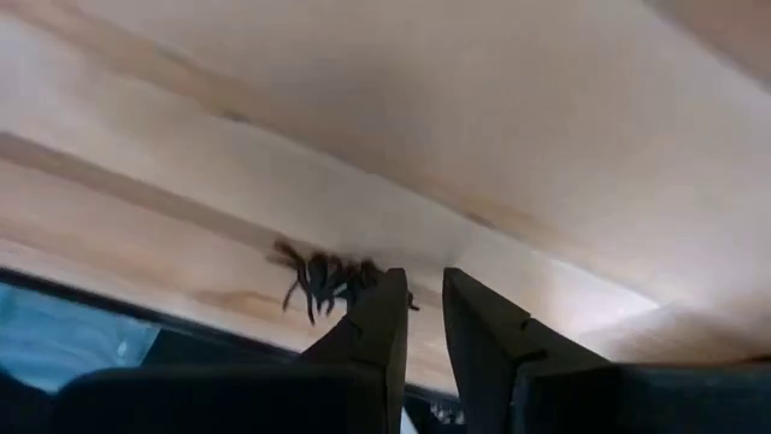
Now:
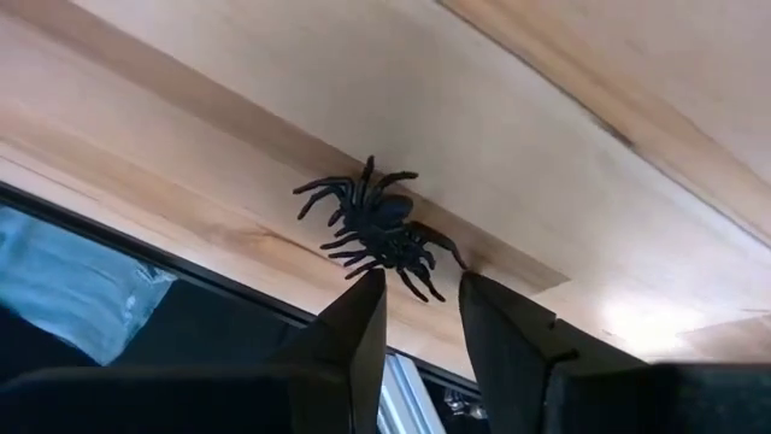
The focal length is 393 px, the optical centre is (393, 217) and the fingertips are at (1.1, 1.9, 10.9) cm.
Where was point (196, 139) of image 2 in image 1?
[183, 235]
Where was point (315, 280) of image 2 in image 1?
[289, 323]
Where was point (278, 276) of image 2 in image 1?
[260, 322]
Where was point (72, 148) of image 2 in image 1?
[77, 243]
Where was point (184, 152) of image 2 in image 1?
[174, 243]
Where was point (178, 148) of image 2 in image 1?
[169, 241]
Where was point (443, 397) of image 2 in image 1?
[430, 407]
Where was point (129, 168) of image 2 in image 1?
[127, 254]
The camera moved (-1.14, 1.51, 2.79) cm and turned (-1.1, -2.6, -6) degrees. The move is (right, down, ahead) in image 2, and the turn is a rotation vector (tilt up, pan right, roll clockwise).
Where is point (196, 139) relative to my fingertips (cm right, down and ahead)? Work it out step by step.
Match in image 1: (183, 235)
Lens distortion: small
With the camera's turn undone = (183, 235) rotated by (1.1, 2.6, 6) degrees = (205, 207)
Shift in y = 207 - 139 = 68 px
Pixels from centre = 207 - 217 = -10 px
Depth = (focal length * move down - pixels from centre * move ahead) / shift = (393 * 1.51 - (-10) * 2.79) / 68 = (593.43 - (-27.9)) / 68 = 621.33 / 68 = 9.1 cm
Right of the camera = (x - centre x) * depth / focal length = (196 - 393) * 9.1 / 393 = -4.6 cm
Down from the camera = (y - centre y) * depth / focal length = (139 - 217) * 9.1 / 393 = -1.8 cm
Offset = (right, down, depth) - fingertips = (-4.6, -1.8, 9.1) - (1.1, 1.9, 10.9) = (-5.7, -3.7, -1.8) cm
If I closed now, would that point be between the fingertips? no
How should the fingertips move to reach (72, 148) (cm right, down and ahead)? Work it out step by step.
Match in image 1: (77, 243)
Lens distortion: small
With the camera's turn undone = (77, 243) rotated by (1.1, 2.6, 6) degrees = (105, 204)
Shift in y = 204 - 148 = 56 px
Pixels from centre = 204 - 217 = -13 px
Depth = (focal length * move down - pixels from centre * move ahead) / shift = (393 * 1.51 - (-13) * 2.79) / 56 = (593.43 - (-36.27)) / 56 = 629.7 / 56 = 11.2 cm
Right of the camera: about -9.3 cm
Down from the camera: about -2.0 cm
Offset = (right, down, depth) - fingertips = (-9.3, -2.0, 11.2) - (1.1, 1.9, 10.9) = (-10.4, -3.9, 0.3) cm
If I closed now, would that point be between the fingertips? no
